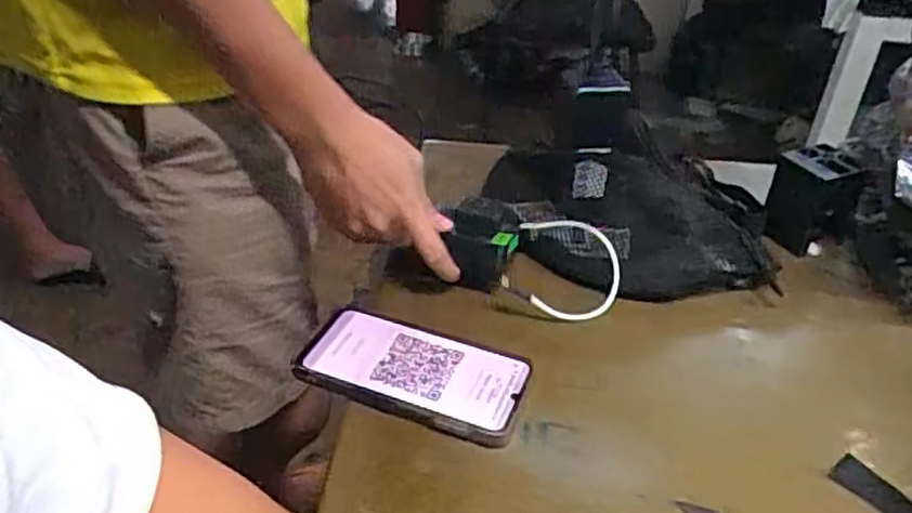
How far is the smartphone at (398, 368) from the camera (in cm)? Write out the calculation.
Opposite edges: (308, 343), (519, 409)
Real size parallel to the image plane ≈ 15.6 cm
Size in pixels = √((519 − 308)² + (409 − 343)²) = 221 px
Focal length ≈ 750 px
Distance from the camera = focal length × real size ÷ size in pixels = 750 × 15.6 ÷ 221 = 52.9 cm
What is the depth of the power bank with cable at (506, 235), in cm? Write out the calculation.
Opposite edges: (441, 211), (622, 274)
Real size parallel to the image plane ≈ 15.8 cm
Size in pixels = √((622 − 441)² + (274 − 211)²) = 192 px
Distance from the camera = focal length × real size ÷ size in pixels = 750 × 15.8 ÷ 192 = 61.7 cm
